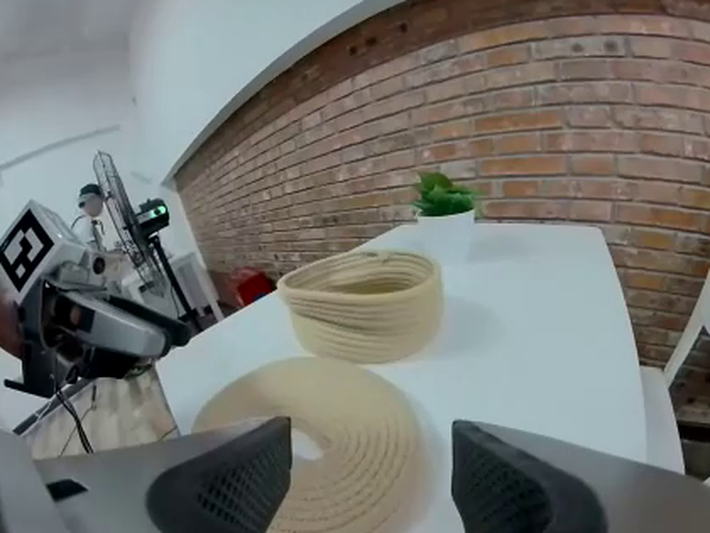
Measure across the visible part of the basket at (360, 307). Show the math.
Physical size ≈ 17.9 cm
Edges: (288, 307), (442, 307)
Size in the image = 442 - 288 = 154 px
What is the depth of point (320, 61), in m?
0.744
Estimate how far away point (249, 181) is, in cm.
132.3
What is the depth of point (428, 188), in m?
0.444
